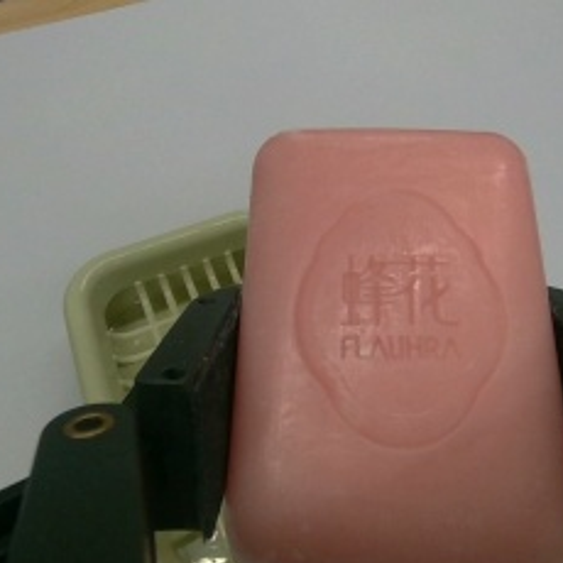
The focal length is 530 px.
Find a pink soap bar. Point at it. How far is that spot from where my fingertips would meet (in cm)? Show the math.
Where the fingertips would meet: at (376, 329), depth ~ 11.4 cm
Pink soap bar: at (405, 476), depth ~ 6.7 cm
Forward = object depth - fingertip depth = 6.7 - 11.4 = -4.7 cm
Right of the fingertips ~ 0.0 cm
Down from the fingertips ~ 1.5 cm
Straight-line distance = sqrt(forward**2 + right**2 + down**2) = sqrt((-4.7)**2 + 0.0**2 + 1.5**2) = 4.9 cm
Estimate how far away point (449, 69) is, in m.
0.30
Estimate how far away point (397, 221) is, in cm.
7.7
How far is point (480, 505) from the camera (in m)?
0.07
